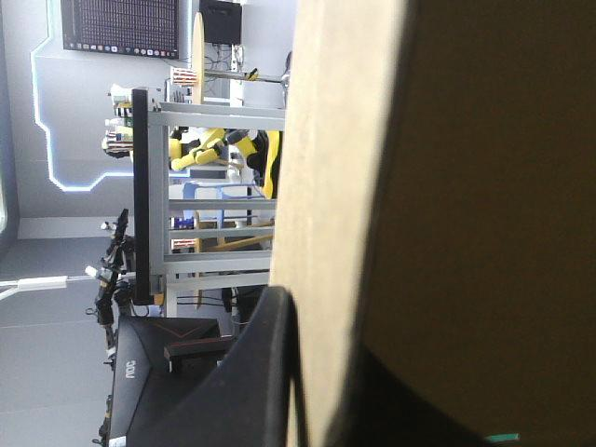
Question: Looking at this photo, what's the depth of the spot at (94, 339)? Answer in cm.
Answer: 373 cm

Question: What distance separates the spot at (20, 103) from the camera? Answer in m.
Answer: 4.72 m

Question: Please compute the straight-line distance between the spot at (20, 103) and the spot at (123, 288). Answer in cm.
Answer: 324 cm

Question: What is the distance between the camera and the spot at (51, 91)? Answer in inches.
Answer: 187 in

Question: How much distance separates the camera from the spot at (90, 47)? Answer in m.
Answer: 4.75 m

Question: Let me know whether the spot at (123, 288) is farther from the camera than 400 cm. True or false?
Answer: false

